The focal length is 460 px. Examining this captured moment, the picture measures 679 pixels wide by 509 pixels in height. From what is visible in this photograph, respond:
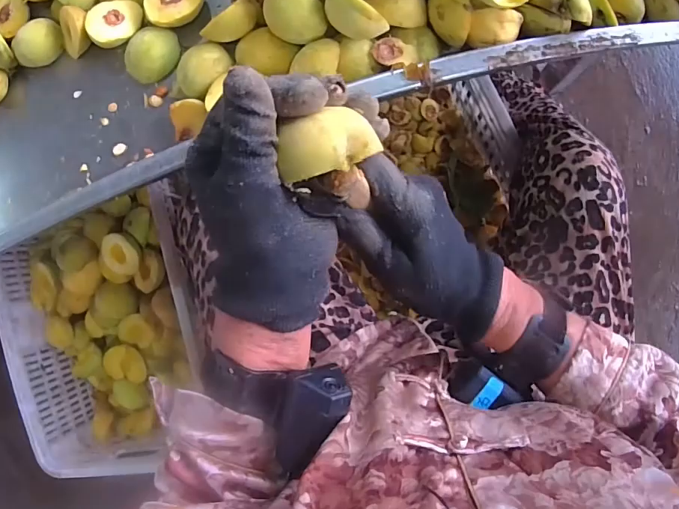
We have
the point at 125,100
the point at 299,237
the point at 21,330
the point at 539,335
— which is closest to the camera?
the point at 299,237

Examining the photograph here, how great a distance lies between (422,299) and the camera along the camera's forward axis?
28.5cm

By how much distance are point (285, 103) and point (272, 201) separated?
0.167ft

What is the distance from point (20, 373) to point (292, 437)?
1.966ft

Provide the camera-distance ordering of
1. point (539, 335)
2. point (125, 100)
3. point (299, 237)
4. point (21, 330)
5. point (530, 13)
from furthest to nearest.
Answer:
point (21, 330) → point (125, 100) → point (530, 13) → point (539, 335) → point (299, 237)

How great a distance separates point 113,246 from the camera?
60.2 centimetres

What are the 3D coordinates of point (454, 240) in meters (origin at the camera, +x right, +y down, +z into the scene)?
(0.073, -0.010, 0.286)

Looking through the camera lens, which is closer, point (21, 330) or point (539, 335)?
point (539, 335)

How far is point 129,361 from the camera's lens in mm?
664

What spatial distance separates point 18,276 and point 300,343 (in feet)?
2.088

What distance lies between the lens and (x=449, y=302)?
289mm

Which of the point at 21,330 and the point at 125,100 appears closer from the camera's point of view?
the point at 125,100

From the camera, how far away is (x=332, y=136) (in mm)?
226

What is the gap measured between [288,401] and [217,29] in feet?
1.152

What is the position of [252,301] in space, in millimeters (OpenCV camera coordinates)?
(-47, 26, 248)

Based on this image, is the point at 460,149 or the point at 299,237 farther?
the point at 460,149

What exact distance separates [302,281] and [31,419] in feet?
2.078

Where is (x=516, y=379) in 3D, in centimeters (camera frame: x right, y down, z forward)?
(12.9, 8.5, 30.3)

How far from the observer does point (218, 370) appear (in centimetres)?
26.0

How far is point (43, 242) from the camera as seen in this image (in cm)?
66.7

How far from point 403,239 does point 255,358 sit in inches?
4.41

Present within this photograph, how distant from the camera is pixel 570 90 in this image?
0.803m

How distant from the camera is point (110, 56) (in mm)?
454
